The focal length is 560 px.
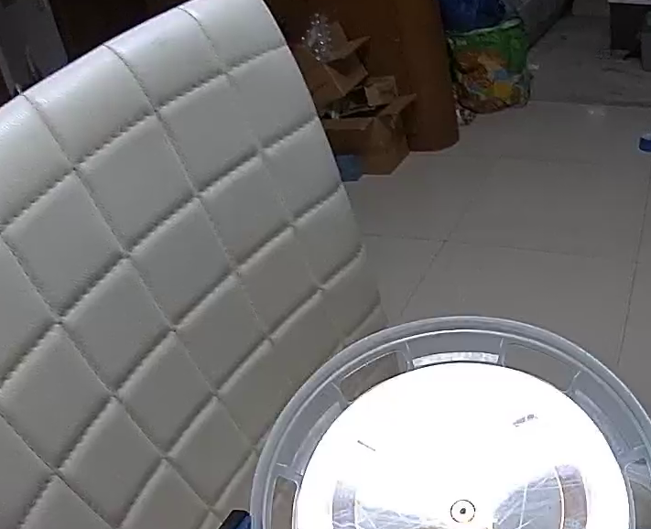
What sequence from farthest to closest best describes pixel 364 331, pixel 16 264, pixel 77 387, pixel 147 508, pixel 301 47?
1. pixel 301 47
2. pixel 364 331
3. pixel 147 508
4. pixel 77 387
5. pixel 16 264

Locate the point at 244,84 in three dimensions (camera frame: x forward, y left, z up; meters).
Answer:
(0.398, 0.064, 0.132)

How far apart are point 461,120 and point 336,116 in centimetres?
62.8

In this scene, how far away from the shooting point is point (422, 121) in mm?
2236

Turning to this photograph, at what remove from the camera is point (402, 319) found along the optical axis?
1495 mm

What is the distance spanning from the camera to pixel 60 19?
289.3 cm

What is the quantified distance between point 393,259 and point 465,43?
4.050ft

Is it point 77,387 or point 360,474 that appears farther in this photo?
point 77,387

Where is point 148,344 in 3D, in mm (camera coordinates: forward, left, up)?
(361, 120, -49)

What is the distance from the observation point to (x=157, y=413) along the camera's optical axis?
14.39 inches

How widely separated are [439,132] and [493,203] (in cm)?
55.4

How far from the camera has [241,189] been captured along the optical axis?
0.408m

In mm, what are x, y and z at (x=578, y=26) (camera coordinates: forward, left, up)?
(3545, -1699, 1806)

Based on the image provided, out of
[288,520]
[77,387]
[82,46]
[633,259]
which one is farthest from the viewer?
[82,46]

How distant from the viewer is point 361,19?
207.4 cm

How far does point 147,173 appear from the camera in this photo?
357mm

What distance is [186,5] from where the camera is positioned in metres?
0.381

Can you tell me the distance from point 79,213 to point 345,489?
0.273 metres

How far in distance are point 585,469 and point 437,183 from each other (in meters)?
2.003

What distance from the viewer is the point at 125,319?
0.348 metres

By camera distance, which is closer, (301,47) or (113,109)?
(113,109)

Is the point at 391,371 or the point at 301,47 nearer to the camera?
the point at 391,371

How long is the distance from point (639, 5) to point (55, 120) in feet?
10.548
